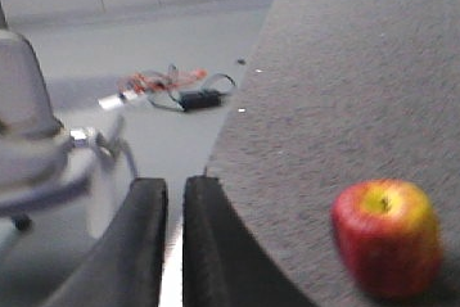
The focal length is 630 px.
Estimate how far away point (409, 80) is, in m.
0.740
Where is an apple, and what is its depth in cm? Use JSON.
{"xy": [386, 221], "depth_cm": 40.5}
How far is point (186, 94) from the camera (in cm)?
281.6
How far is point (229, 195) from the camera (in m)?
0.582
